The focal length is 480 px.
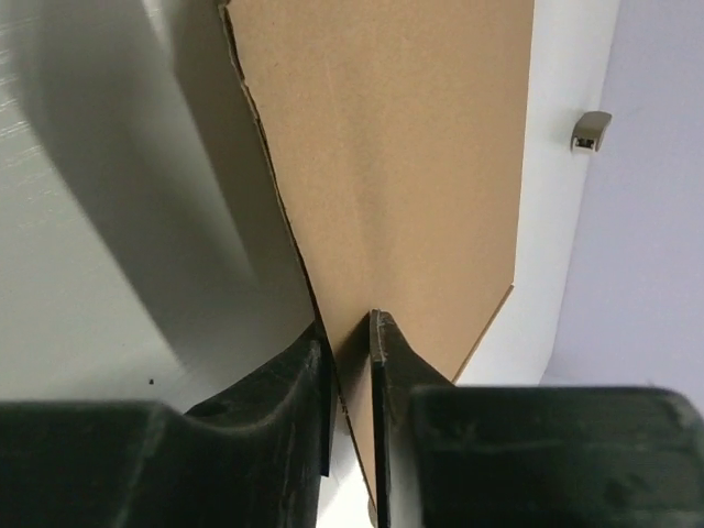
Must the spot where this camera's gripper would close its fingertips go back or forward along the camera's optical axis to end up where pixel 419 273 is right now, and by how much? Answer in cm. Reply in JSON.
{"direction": "forward", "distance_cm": 3.0}

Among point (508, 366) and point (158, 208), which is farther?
point (508, 366)

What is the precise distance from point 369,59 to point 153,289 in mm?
82

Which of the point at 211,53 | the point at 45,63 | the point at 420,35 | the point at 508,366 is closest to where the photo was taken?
the point at 45,63

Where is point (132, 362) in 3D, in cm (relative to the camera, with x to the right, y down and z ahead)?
(-5.2, 2.3, 11.6)

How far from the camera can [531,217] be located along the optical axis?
1.389 ft

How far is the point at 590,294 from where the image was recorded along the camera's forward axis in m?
0.727

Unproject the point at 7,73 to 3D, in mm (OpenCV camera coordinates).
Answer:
(-56, -31, 80)

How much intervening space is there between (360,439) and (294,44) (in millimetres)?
121

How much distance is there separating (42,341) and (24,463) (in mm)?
76

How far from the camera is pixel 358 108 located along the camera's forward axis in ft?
0.424

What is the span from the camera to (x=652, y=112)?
548 millimetres

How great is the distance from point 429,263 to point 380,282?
0.036 metres

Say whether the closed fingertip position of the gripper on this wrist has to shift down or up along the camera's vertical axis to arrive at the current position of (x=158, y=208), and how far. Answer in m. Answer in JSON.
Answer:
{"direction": "up", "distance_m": 0.031}

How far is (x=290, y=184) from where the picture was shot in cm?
11.3

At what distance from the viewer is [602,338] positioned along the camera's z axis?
755mm

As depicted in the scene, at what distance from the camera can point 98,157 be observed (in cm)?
9.6

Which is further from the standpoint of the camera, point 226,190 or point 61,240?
point 226,190

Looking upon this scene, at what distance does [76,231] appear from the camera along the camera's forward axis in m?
0.096

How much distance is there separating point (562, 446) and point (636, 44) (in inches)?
24.99

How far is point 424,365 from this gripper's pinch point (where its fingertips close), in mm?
54

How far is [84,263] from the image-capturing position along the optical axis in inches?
3.92

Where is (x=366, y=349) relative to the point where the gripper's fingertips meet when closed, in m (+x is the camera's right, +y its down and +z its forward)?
(0.004, 0.009, 0.004)

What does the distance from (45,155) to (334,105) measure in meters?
0.064

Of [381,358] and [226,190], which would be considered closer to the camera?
[381,358]

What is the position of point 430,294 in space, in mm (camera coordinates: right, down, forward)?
(32, 12, 191)

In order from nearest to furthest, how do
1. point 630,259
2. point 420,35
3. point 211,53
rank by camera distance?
point 211,53, point 420,35, point 630,259
